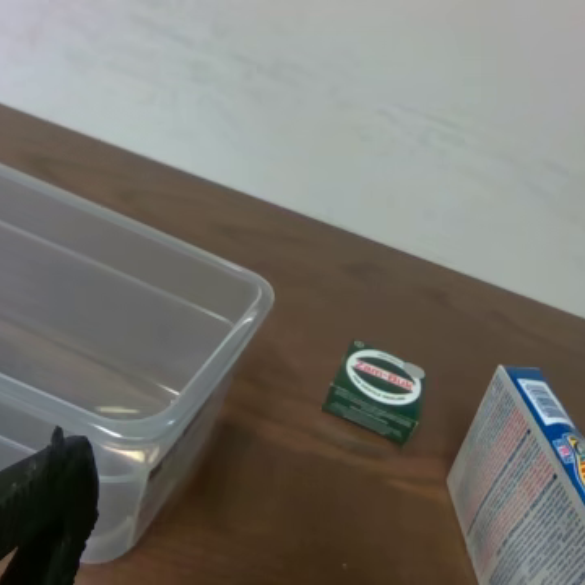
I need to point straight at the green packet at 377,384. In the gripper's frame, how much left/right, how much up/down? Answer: 1.3 cm to the right and 13.7 cm down
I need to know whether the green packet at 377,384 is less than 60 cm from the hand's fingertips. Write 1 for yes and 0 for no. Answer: 1
